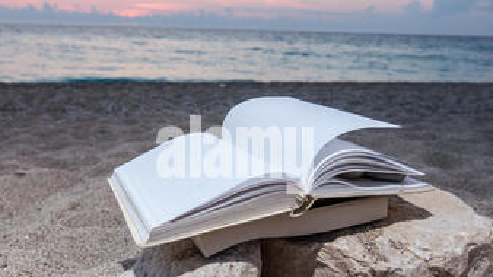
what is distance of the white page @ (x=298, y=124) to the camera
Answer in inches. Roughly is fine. 22
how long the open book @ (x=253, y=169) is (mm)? 249
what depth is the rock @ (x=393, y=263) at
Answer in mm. 526
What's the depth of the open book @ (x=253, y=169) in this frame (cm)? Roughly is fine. 50
